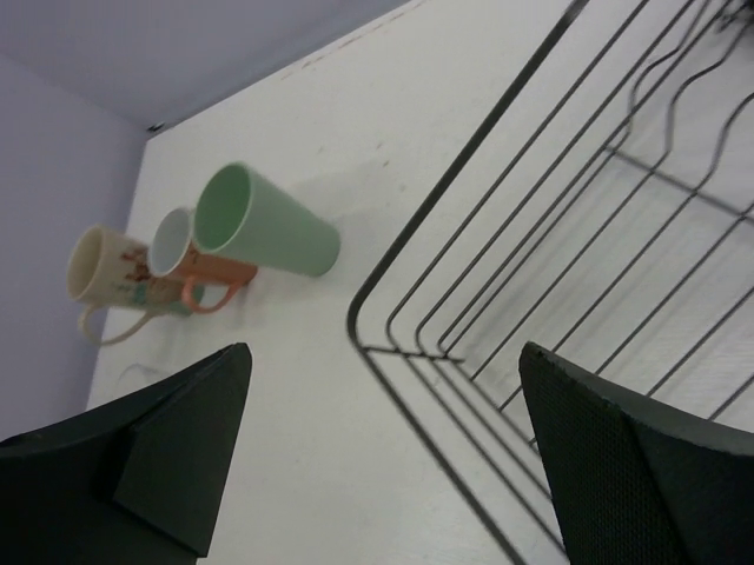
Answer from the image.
If this photo were flipped top-to-bottom, on which side of centre would the dish rack at (603, 252) be: right or left?
right

Counting pixel columns from the left edge, does the mint green tumbler come after the middle column?
no

